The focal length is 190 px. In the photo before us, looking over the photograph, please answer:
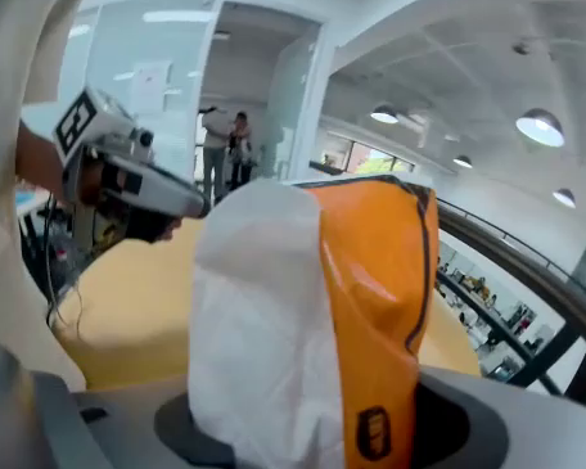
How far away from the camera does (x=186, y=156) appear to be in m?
1.592

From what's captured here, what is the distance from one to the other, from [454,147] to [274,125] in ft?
15.440

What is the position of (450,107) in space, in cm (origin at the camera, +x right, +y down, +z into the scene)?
(326.1, -300.0, 316.6)

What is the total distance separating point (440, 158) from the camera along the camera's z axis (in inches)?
168.21

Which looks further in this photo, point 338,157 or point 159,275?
point 338,157

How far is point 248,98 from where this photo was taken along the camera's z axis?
3098 mm

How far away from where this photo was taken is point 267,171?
239.6 cm

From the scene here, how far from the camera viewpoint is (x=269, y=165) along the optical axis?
235.5 cm

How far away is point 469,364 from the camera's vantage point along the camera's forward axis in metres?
0.251

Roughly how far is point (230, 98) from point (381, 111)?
9.312 ft

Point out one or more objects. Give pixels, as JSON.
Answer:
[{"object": "packet", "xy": [306, 352]}]

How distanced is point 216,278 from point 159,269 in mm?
447

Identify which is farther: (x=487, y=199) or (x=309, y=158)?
(x=487, y=199)

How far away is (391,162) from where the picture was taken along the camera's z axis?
494.5cm

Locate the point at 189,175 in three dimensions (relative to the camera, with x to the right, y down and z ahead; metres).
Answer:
(-0.908, -0.533, 1.658)

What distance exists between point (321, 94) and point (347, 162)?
11.305 feet

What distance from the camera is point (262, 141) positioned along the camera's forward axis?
8.416 ft
